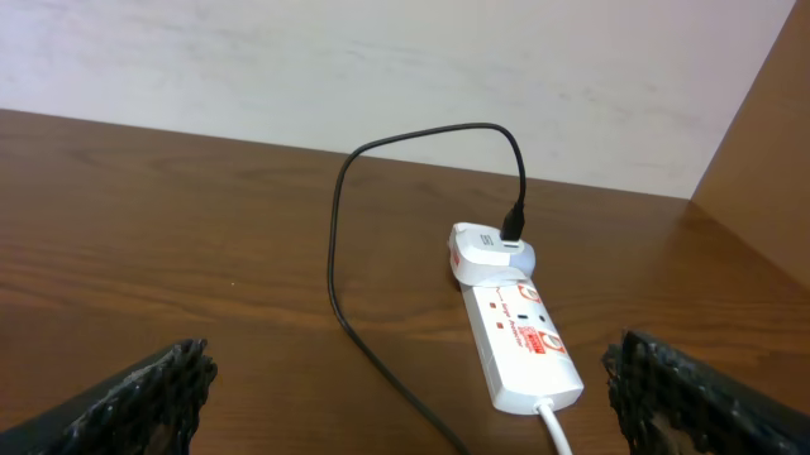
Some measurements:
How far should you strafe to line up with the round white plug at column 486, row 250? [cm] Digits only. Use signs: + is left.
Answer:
-6.9
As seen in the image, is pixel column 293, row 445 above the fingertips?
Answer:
no
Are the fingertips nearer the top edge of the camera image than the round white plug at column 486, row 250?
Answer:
no
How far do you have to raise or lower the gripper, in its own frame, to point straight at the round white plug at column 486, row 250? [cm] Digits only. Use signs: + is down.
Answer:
9.0
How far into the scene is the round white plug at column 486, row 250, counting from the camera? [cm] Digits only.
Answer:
34.1
